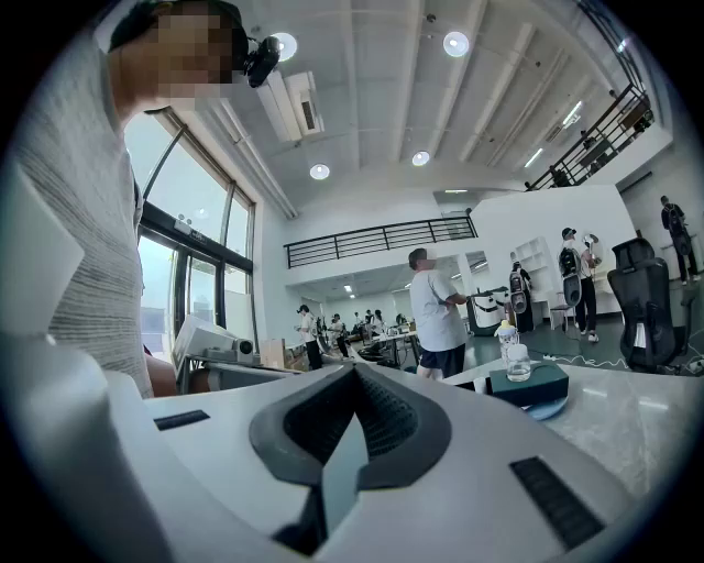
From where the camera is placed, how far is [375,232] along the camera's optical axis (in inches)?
188.78

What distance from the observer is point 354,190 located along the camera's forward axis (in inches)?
199.11

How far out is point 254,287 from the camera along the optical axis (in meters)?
3.530

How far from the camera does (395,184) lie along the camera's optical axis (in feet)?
16.428

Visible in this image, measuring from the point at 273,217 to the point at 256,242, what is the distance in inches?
43.52

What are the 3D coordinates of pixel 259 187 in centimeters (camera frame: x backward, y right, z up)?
(-366.9, -253.9, 253.1)

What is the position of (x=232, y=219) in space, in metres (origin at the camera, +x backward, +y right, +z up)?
(-3.183, -2.827, 1.475)

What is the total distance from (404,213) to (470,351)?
414.8 cm

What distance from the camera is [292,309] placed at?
15.335 ft

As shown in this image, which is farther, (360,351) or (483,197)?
(483,197)

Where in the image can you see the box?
[529,381]

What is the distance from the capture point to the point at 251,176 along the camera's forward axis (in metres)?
3.313

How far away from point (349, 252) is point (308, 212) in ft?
6.421

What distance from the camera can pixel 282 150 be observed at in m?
3.612

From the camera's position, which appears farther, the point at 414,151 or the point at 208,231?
the point at 414,151

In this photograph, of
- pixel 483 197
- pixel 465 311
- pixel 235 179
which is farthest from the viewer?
pixel 483 197

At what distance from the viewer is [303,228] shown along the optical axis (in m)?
4.983

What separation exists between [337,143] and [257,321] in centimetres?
520.8
